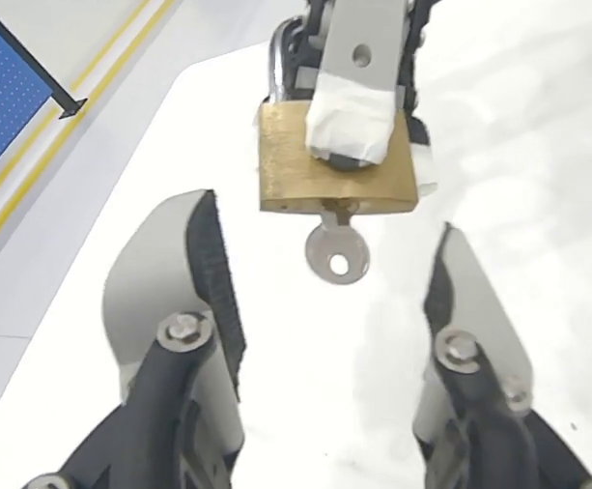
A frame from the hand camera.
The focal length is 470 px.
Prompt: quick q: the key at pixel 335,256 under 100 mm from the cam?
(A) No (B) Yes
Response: (A)

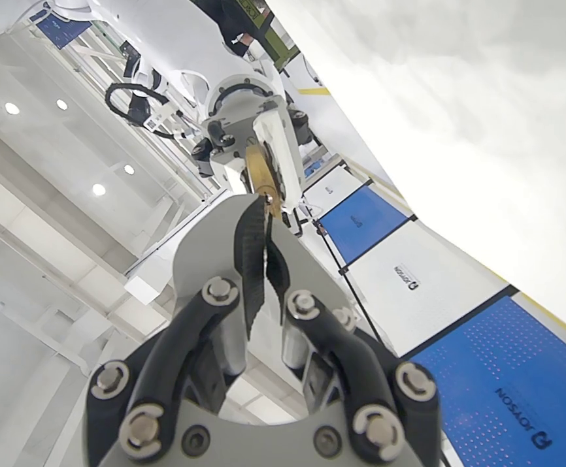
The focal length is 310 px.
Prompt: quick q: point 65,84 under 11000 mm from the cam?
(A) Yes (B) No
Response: (A)

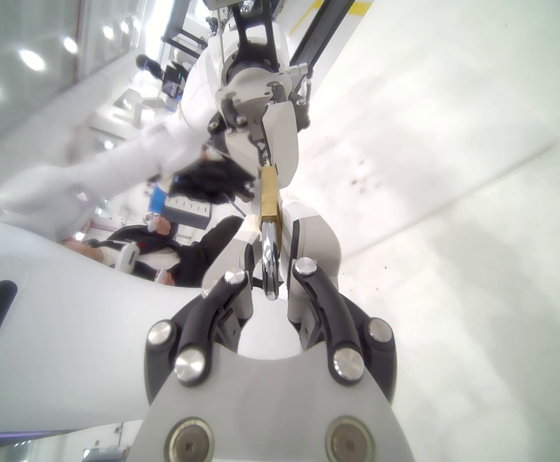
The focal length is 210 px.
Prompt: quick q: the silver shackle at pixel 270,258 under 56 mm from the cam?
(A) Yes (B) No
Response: (B)

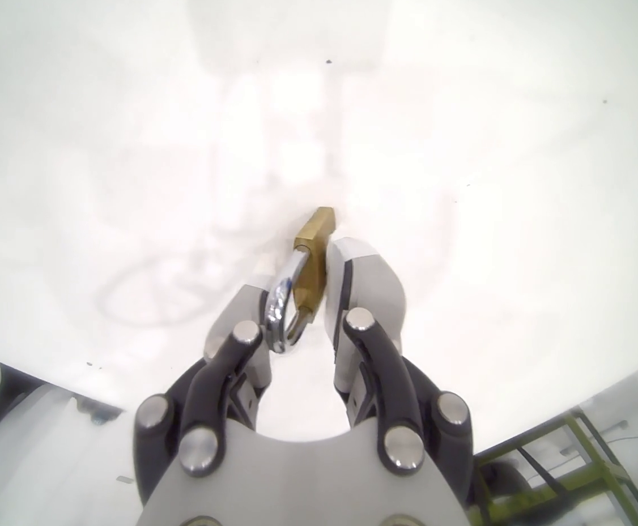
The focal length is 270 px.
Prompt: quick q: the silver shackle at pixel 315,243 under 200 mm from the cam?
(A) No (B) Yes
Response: (B)

